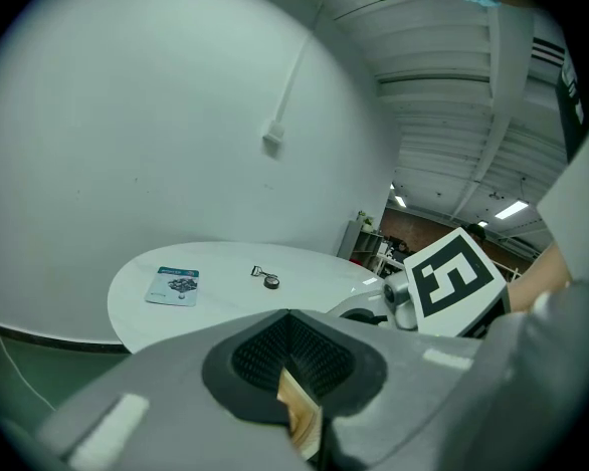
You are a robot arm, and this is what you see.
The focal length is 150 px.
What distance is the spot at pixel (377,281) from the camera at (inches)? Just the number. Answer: 30.7
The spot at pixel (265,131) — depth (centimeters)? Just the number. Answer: 61.0
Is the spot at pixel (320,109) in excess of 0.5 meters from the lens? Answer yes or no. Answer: Yes.
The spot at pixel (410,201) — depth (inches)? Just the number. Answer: 163.0
